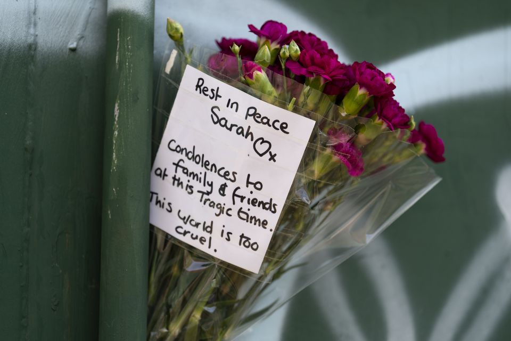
Input: Would the white paper card make it through a 0.07 m-wide passage? Return a boolean.
Output: false
Input: Where along the depth axis is the magenta carnation located at (317,66), counting from the camera in m? Just the number.
Output: 0.563
Input: How much does the magenta carnation located at (317,66) measure along its longest side in m? Just the number.
Output: 0.044
Input: Tell me the distance from the viewpoint to the white paper card. Measure in m. Just the number.
Output: 0.579
